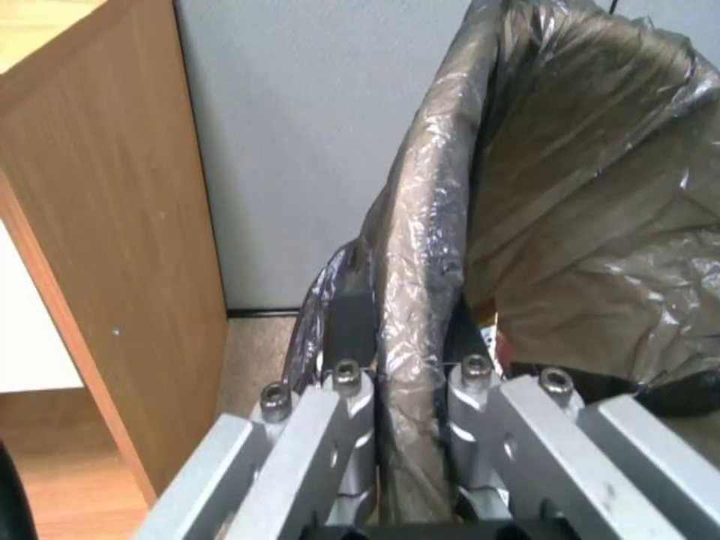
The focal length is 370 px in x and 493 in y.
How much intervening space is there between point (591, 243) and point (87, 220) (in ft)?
1.16

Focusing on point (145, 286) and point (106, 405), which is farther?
point (145, 286)

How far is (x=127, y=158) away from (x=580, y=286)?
0.38 meters

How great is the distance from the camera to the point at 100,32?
0.989 feet

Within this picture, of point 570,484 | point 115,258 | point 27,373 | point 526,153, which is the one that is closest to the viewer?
point 570,484

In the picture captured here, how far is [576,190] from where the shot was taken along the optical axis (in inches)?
7.92

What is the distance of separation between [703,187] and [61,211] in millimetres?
392

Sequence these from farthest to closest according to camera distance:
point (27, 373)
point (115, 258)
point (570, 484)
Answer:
point (115, 258)
point (27, 373)
point (570, 484)

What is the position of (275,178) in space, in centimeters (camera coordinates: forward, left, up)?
(57.1, 12.9, 10.9)

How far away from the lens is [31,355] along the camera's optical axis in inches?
10.13

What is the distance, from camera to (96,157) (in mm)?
293

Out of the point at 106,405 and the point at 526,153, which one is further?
the point at 106,405

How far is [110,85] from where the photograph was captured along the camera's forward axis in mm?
314

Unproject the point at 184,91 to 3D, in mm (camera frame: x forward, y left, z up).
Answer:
(470, 225, 174)

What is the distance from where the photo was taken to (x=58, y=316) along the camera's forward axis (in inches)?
9.99

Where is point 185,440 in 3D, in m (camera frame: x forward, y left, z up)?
(0.459, 0.218, -0.159)

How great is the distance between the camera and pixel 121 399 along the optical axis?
12.43 inches

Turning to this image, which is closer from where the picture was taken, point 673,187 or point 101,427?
point 673,187

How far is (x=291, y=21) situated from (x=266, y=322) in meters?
0.40

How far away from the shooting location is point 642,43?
160 millimetres

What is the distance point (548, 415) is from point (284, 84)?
19.55 inches

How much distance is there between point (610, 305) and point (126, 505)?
0.52 meters

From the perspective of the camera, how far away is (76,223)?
269mm
